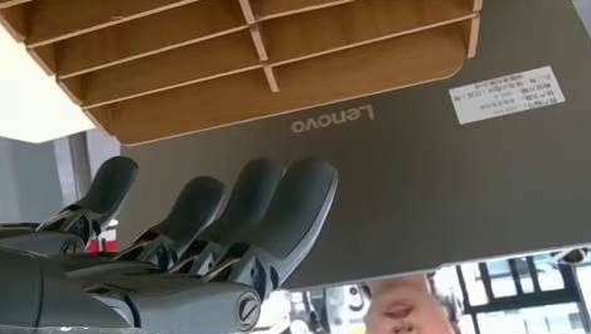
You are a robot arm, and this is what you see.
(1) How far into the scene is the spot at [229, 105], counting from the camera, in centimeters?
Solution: About 27.9 cm.
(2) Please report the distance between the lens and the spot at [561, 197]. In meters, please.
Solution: About 0.331 m.
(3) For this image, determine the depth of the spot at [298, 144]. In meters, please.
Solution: About 0.388 m.
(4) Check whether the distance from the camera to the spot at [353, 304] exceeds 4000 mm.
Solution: No.
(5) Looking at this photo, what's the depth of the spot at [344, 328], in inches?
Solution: About 74.8 in.
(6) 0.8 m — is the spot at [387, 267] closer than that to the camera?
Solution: Yes.
